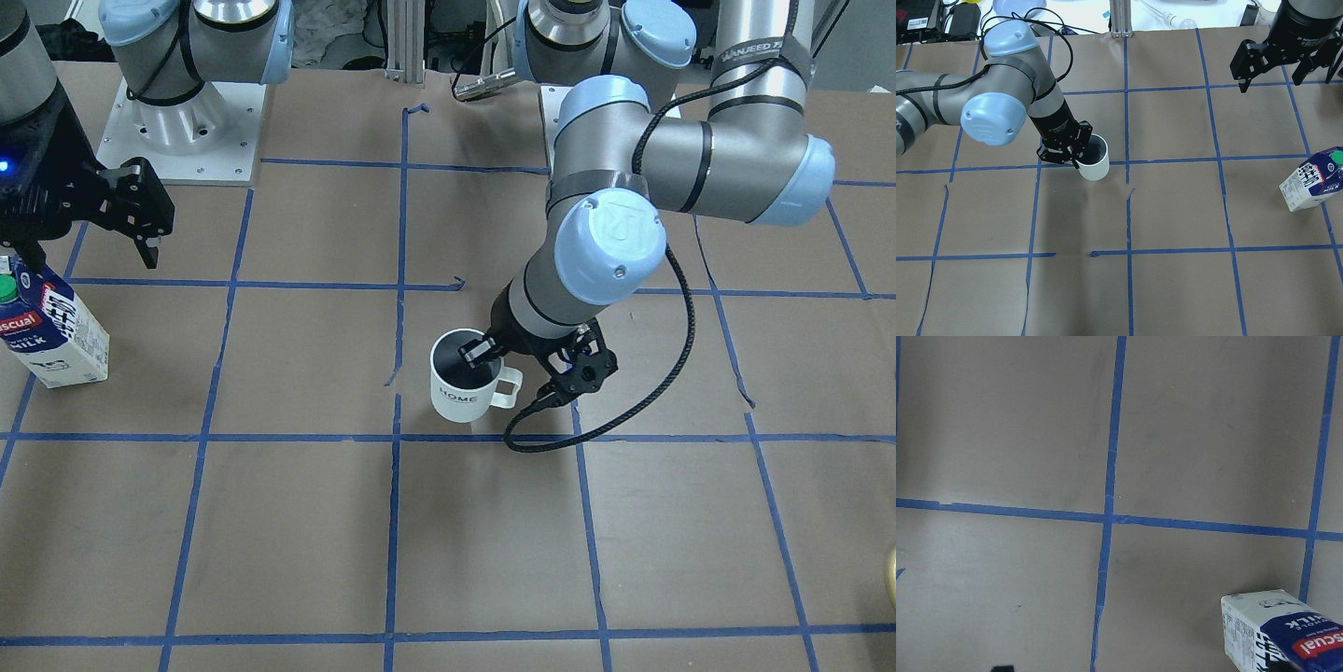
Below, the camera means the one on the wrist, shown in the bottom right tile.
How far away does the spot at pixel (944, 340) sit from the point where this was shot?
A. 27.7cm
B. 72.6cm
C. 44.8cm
C
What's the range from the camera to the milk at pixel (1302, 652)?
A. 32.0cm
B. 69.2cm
A
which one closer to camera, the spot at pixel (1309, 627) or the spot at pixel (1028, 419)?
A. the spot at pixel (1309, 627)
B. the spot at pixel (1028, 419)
A
